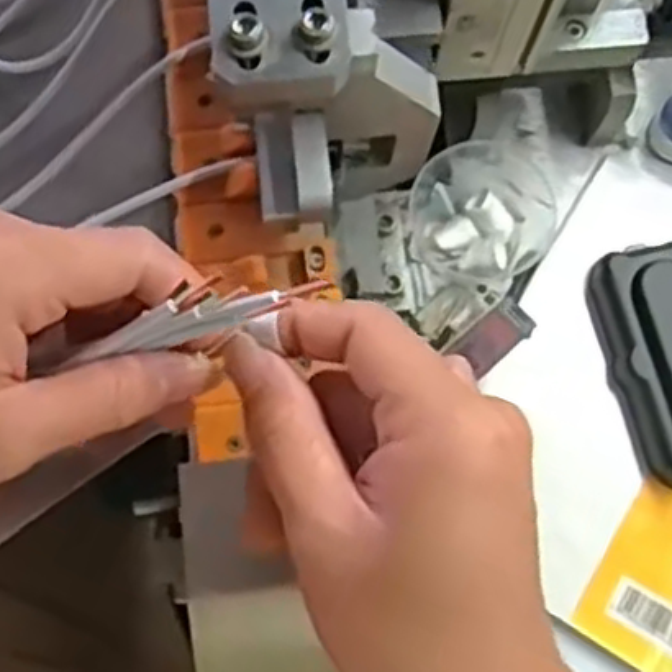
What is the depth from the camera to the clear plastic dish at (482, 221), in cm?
48.5
